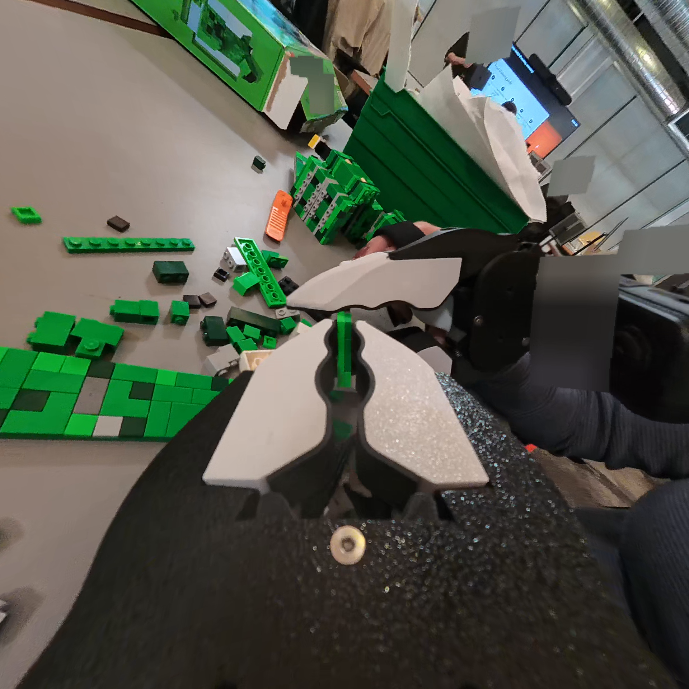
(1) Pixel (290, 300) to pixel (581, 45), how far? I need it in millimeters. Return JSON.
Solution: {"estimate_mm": 6685}
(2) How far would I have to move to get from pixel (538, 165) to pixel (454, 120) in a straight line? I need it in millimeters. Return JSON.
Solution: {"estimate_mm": 2888}
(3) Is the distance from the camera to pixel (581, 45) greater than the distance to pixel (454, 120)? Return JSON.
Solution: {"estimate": true}
